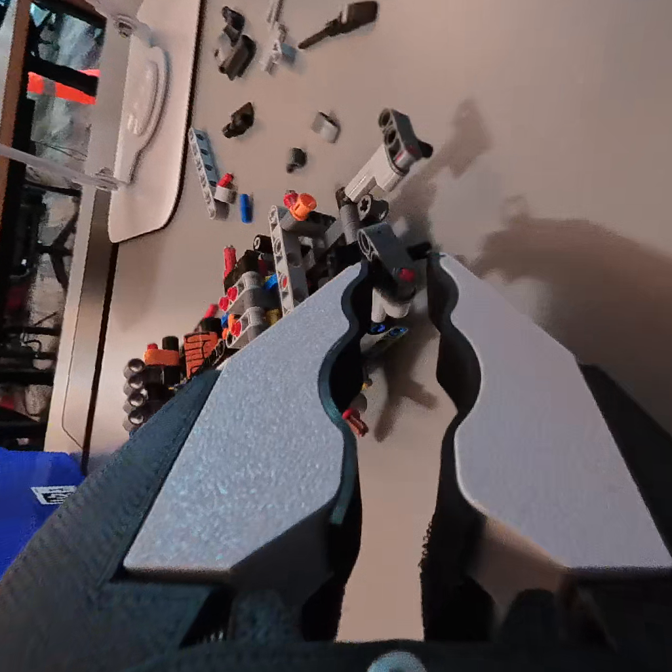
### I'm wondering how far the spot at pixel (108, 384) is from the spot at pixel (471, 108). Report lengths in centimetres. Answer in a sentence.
A string stretched from the spot at pixel (471, 108) to the spot at pixel (108, 384) would measure 40.3 centimetres.

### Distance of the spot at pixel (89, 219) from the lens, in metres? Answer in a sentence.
From the lens, the spot at pixel (89, 219) is about 0.602 metres away.

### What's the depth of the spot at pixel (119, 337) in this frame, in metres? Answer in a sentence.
The depth of the spot at pixel (119, 337) is 0.469 metres.

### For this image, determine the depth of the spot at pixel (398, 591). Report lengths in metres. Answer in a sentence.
The depth of the spot at pixel (398, 591) is 0.185 metres.

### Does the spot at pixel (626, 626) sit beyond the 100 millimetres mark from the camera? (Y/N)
N.

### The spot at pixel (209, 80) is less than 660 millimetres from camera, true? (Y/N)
Y.

